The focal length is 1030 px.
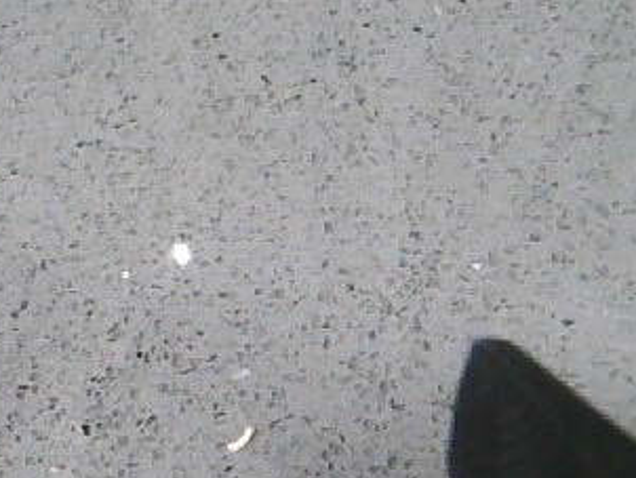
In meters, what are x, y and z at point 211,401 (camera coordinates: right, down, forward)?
(-0.029, 0.044, 0.282)

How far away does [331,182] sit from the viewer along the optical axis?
30.5 centimetres

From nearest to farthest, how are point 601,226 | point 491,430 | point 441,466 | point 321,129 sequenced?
point 491,430 < point 441,466 < point 601,226 < point 321,129

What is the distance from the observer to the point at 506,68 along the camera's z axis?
31.4 centimetres

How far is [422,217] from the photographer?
0.298 meters

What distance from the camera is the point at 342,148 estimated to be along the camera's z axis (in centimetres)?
30.9

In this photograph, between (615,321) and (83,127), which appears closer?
(615,321)

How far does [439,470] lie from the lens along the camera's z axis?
10.64 inches

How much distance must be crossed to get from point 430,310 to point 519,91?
0.073 meters

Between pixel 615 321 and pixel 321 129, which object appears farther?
pixel 321 129

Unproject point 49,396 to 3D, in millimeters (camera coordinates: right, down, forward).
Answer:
(-75, 44, 287)

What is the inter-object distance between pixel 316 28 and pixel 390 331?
0.338 ft

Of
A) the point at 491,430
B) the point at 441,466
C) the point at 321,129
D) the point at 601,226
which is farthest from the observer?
the point at 321,129

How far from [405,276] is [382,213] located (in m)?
0.020

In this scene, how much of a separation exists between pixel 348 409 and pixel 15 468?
0.299ft

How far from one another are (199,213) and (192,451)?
2.72 inches

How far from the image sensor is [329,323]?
0.944ft

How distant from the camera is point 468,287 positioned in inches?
11.35

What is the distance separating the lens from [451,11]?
324 millimetres

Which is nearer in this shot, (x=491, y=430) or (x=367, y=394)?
(x=491, y=430)

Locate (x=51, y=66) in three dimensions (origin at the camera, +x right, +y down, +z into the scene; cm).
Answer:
(-8.8, -5.7, 33.1)

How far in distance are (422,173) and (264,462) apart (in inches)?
3.66

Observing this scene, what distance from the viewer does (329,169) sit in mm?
307
